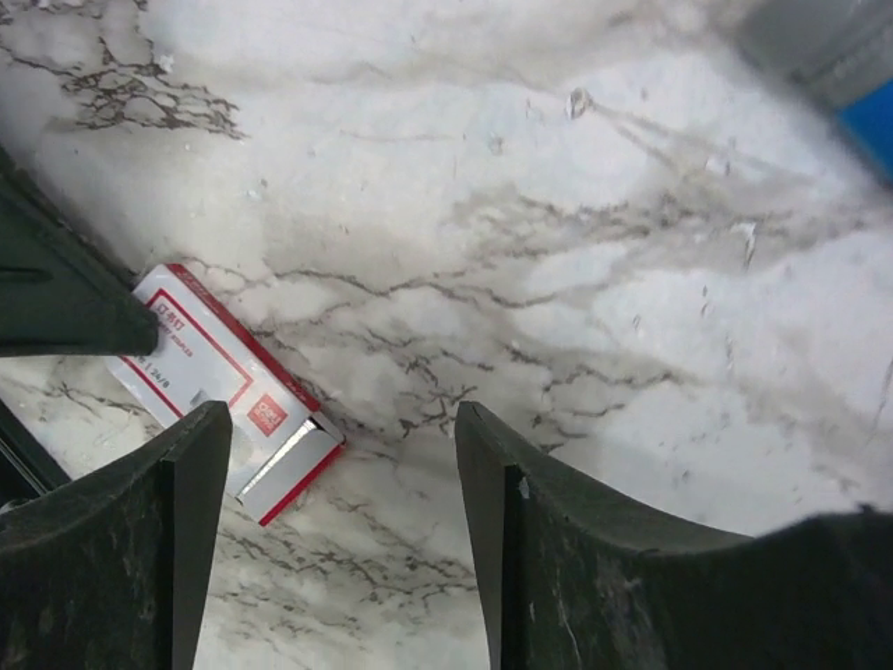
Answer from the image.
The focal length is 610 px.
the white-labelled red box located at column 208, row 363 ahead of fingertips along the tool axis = 1.4 inches.
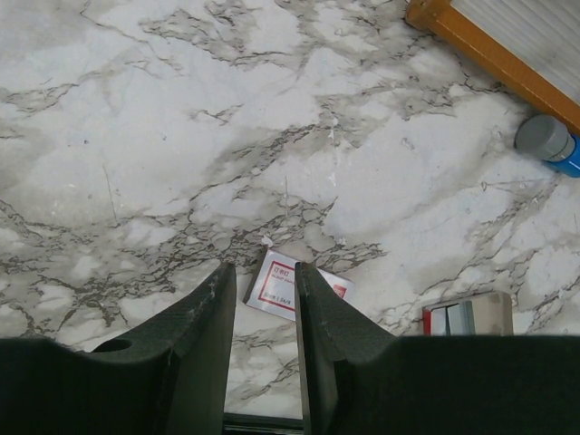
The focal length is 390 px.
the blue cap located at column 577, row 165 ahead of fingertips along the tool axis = 6.0 inches.
